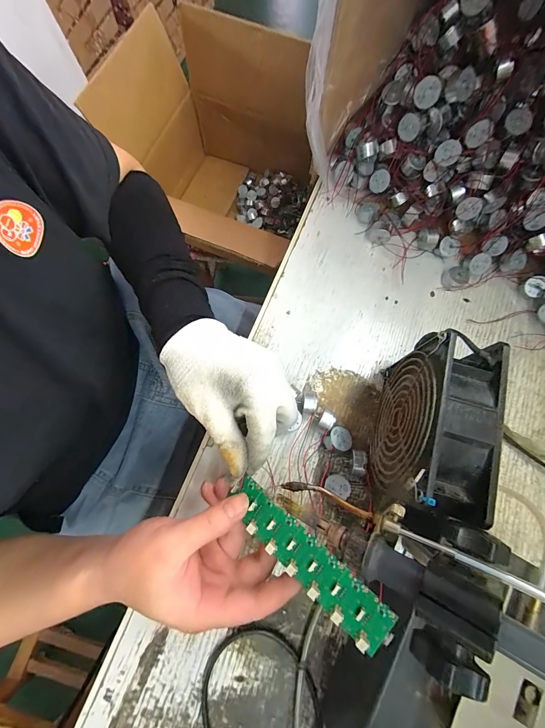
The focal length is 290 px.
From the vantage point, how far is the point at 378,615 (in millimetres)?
194

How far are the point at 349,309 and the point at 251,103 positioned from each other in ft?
1.82

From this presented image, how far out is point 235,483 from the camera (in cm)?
24.0

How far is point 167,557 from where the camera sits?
199 mm

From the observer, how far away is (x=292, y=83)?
531 millimetres

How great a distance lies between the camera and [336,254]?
34.8 cm

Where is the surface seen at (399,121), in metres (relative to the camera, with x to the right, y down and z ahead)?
(0.133, -0.254, 0.307)

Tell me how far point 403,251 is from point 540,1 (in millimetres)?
213

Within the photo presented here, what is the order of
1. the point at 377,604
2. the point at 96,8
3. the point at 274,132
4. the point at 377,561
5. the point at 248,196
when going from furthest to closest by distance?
the point at 96,8
the point at 248,196
the point at 274,132
the point at 377,604
the point at 377,561

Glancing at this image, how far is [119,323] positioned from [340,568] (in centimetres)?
34.9

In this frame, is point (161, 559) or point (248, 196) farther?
point (248, 196)

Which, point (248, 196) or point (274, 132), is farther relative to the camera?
point (248, 196)

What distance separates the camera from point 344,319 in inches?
13.02

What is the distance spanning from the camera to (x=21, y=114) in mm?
204

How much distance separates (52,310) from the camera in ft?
0.86

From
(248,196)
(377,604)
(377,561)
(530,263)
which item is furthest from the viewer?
(248,196)

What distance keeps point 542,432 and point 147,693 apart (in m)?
0.43

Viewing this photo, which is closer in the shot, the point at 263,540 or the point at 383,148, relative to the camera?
the point at 263,540

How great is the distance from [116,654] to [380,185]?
1.724ft

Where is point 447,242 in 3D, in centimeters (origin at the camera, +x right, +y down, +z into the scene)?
(19.7, -13.6, 33.1)

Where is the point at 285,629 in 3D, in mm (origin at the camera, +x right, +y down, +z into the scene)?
(12, 232, 257)

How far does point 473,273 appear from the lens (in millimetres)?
333

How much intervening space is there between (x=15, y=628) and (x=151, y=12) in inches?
34.60
